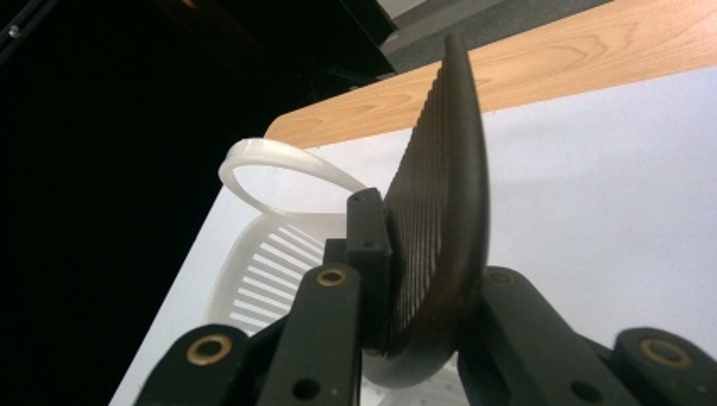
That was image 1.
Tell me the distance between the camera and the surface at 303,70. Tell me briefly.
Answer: Maybe 140.8 centimeters.
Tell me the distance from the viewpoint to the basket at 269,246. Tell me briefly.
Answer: 21.5 centimeters.
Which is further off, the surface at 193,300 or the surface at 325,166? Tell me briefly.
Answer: the surface at 193,300
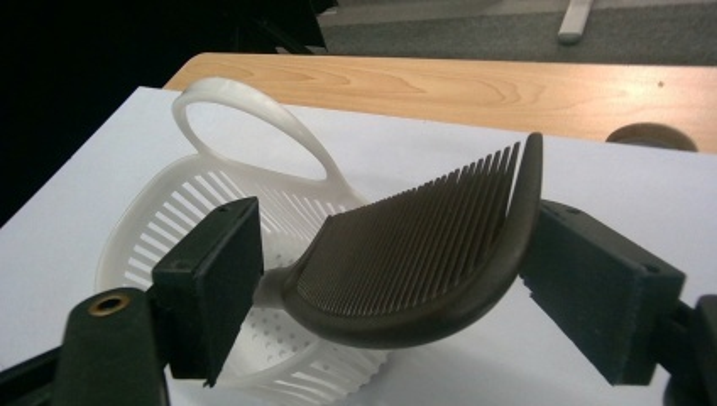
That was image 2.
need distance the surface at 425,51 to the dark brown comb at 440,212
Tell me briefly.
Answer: About 141.8 centimeters, straight-line.
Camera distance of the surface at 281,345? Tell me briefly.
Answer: The camera is 21.8 centimeters from the surface at 281,345.
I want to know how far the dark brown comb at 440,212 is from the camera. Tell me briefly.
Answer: Somewhere near 8.2 centimeters.
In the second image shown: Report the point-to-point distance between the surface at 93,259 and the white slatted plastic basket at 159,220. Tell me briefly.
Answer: I'd say 17.2 centimeters.
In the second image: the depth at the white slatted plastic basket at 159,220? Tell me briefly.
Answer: It's about 20.1 centimeters away.
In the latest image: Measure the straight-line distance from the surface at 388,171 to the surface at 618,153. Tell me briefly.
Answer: Just about 14.5 centimeters.
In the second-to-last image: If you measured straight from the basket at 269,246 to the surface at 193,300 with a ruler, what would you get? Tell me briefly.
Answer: It's about 25.7 centimeters.
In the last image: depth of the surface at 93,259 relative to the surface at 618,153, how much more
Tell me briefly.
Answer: 9.5 centimeters, approximately.
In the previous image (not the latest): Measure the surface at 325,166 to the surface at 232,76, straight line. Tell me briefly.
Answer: Around 135.8 centimeters.
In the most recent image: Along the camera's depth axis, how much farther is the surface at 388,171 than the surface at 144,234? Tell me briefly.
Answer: The gap is 7.0 centimeters.
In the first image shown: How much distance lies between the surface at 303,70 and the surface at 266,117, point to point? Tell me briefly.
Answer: Straight line: 23.1 centimeters.
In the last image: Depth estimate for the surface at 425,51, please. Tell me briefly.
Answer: The surface at 425,51 sits about 136.0 centimeters away.
